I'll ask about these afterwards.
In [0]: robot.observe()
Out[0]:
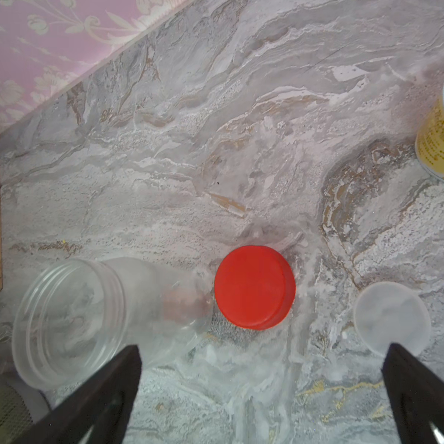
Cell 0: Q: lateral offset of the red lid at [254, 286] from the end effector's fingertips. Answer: left 5 millimetres
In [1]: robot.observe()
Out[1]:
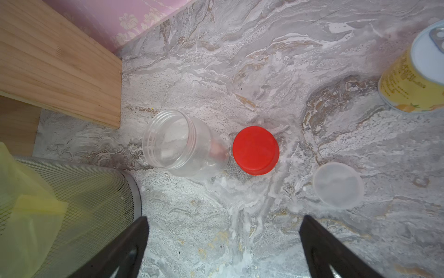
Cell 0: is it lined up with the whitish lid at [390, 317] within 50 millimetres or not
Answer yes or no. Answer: no
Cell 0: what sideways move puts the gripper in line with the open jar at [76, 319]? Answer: left 106 millimetres
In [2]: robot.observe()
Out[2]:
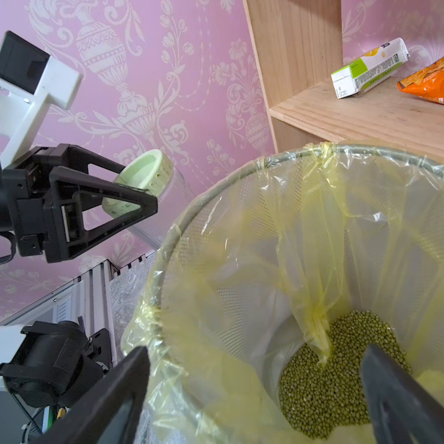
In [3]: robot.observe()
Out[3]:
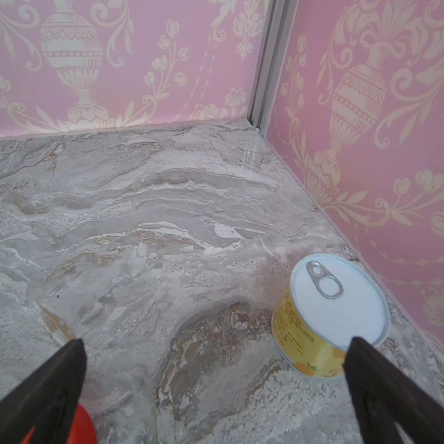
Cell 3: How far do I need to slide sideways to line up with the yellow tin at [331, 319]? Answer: right 85 millimetres
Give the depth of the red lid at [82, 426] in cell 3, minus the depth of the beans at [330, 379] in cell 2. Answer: -145 millimetres
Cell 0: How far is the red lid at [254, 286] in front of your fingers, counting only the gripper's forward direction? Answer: 102 millimetres
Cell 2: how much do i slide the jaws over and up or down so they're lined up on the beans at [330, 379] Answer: right 98 millimetres; down 224 millimetres
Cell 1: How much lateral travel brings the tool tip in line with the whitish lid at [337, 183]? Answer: right 156 millimetres
